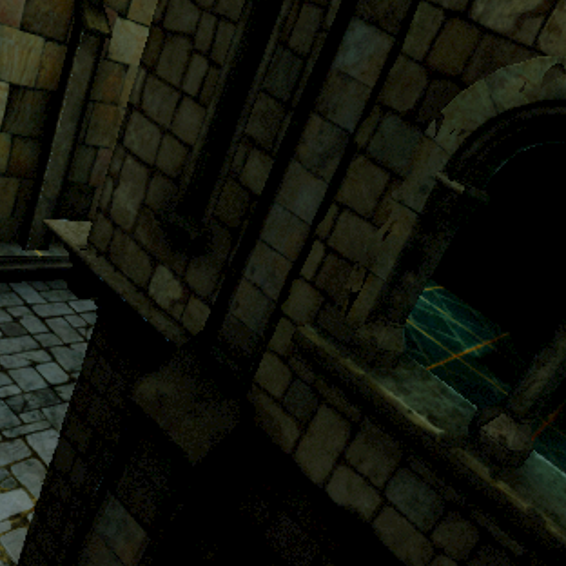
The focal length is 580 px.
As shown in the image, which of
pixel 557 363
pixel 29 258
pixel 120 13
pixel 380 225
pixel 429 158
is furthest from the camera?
pixel 29 258

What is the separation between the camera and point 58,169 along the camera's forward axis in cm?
1481

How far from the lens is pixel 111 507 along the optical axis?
4.67 m

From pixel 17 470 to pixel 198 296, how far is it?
721 centimetres

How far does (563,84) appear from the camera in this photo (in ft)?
8.95

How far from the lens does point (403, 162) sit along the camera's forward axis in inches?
130

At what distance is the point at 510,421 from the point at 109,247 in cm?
362

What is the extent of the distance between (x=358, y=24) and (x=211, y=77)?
4.24 feet

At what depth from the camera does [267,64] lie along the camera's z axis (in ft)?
13.3

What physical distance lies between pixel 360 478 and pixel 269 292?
1377 mm

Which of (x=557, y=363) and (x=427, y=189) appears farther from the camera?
(x=427, y=189)

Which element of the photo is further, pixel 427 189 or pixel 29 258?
pixel 29 258

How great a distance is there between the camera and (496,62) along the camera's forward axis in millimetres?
2939

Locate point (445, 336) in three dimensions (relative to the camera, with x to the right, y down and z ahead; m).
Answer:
(2.14, 0.71, 7.23)

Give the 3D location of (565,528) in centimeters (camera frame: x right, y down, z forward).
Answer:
(146, 128, 271)

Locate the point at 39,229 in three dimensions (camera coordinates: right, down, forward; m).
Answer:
(-5.62, -1.19, 15.33)

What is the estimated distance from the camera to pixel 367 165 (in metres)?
3.47

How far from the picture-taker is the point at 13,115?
13793mm

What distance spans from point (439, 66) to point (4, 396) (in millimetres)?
10742

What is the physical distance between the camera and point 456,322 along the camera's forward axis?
7.90 m

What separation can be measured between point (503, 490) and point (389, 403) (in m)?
0.78

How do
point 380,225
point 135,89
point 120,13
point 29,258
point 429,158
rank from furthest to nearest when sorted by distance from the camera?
point 29,258
point 120,13
point 135,89
point 380,225
point 429,158

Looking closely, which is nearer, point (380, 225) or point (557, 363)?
point (557, 363)
